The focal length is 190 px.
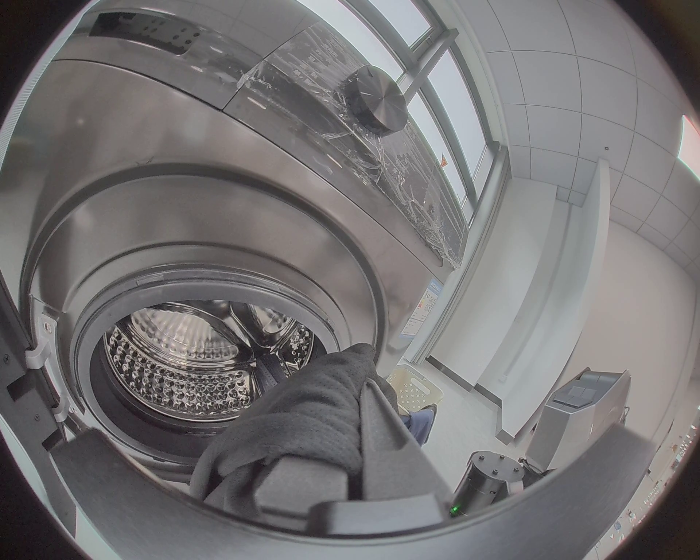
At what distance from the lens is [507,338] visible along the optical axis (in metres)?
1.802

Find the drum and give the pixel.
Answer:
[182, 358]

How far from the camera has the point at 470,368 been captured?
1810mm

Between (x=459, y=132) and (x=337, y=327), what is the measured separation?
2133 mm

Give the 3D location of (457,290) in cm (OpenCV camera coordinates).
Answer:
(121.8, 11.1, 194.8)

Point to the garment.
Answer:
(305, 415)

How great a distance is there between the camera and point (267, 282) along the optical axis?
145mm

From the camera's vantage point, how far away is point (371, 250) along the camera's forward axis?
0.190 metres

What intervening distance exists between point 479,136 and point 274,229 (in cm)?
265.4

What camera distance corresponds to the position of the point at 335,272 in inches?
7.30

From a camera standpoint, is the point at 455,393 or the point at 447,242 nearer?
the point at 447,242

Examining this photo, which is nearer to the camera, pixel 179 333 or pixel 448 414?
pixel 179 333

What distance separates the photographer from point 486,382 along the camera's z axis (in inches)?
73.76

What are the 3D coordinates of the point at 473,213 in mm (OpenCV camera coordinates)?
(1408, -759, 1836)

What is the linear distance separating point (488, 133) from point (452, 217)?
2627 millimetres

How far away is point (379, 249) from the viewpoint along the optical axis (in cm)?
19.5

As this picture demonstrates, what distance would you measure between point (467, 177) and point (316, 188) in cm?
222.2

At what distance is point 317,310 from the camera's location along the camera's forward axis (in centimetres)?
18.6

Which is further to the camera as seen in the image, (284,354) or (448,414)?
(448,414)

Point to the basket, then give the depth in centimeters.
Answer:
(411, 387), 84.5 centimeters
